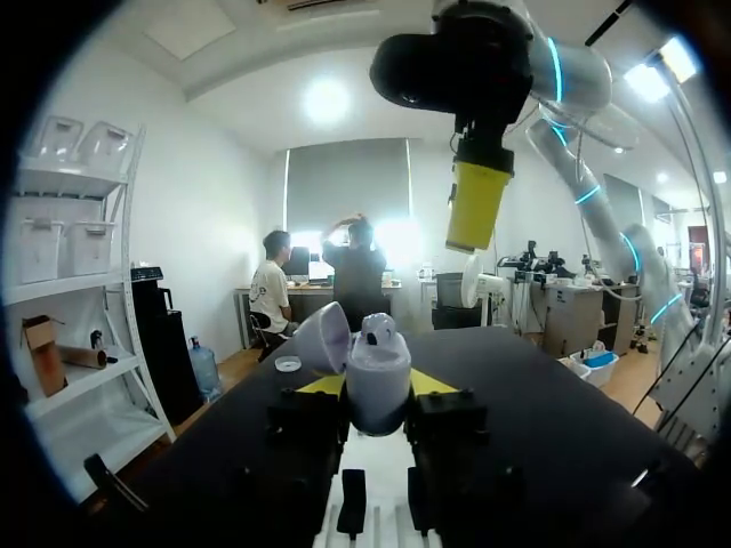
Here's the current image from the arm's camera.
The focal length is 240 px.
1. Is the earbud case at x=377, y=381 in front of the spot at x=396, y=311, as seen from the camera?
Yes
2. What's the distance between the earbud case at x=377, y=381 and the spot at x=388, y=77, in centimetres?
18.3 cm
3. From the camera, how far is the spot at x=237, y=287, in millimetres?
2281 mm
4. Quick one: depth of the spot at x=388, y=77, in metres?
0.123 m
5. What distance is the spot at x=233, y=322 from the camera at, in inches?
86.1 in
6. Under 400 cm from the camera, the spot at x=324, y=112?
Yes
